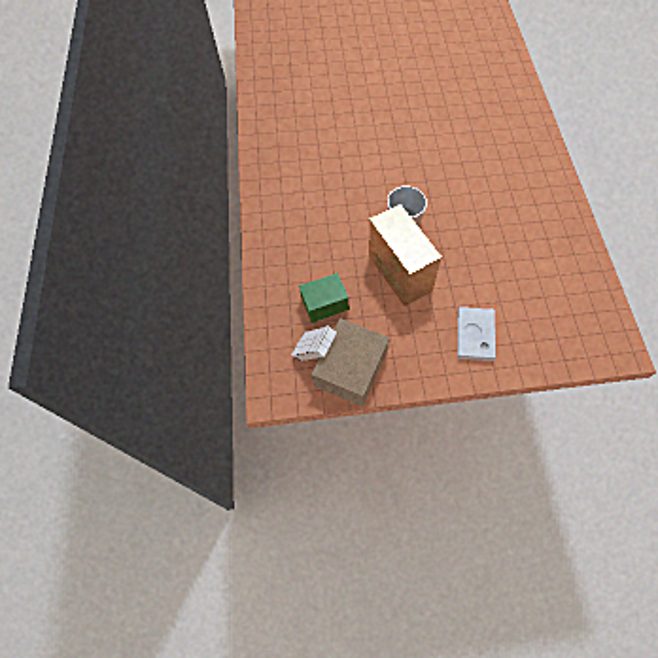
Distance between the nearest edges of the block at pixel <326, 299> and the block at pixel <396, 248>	8.7cm
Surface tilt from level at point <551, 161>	0 deg
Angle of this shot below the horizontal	64 deg
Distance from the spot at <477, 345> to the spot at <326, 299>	29.0cm
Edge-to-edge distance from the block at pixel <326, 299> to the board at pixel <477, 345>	20.8cm
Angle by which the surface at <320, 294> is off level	1 deg
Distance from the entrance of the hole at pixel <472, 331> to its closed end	0.5cm
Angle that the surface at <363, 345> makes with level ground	0 deg
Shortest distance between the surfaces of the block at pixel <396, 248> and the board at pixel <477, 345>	6.3cm
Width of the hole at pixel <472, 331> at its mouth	3.4cm
